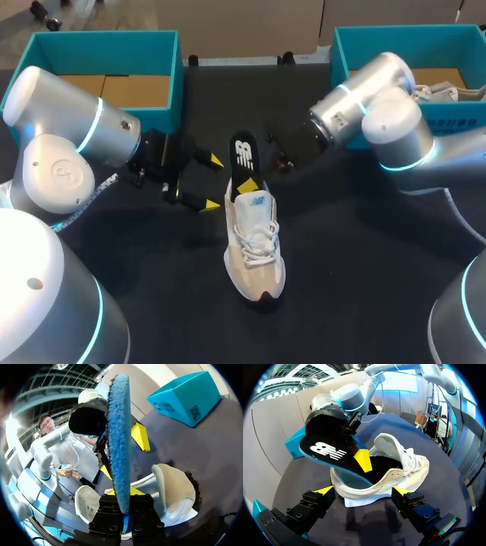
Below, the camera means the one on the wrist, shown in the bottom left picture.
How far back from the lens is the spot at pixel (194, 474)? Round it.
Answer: 12 cm
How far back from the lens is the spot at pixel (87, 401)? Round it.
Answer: 16 cm
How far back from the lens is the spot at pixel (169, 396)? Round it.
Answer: 17 cm
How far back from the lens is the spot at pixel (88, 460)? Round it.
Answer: 71 cm
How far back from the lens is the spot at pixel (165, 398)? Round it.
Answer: 20 cm
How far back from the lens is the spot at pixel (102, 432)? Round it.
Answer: 18 cm
